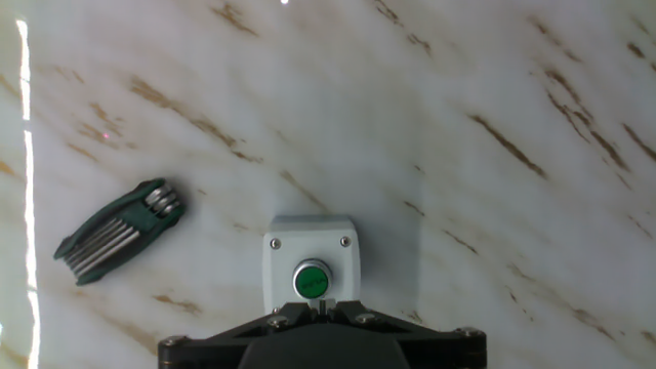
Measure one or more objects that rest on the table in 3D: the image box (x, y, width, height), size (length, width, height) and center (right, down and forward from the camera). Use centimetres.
- green folding hex key set: [54, 178, 132, 108]; [10.6, 4.5, 2.1]; [-16.9, 3.7, 38.8] cm

